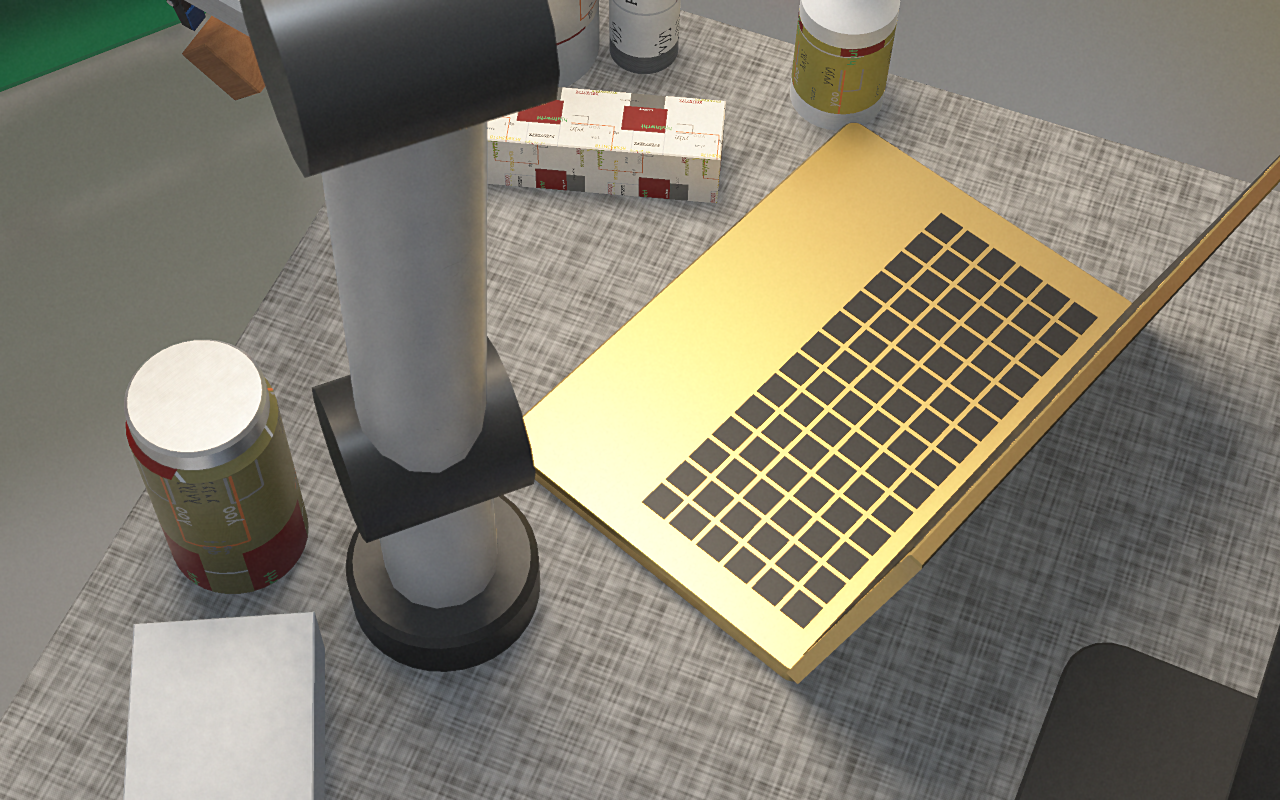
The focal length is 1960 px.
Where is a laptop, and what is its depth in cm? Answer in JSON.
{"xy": [834, 393], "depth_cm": 108.1}
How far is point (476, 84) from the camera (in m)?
0.592
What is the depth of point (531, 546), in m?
1.002
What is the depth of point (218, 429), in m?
0.914
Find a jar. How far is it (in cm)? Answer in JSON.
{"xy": [216, 465], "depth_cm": 91.8}
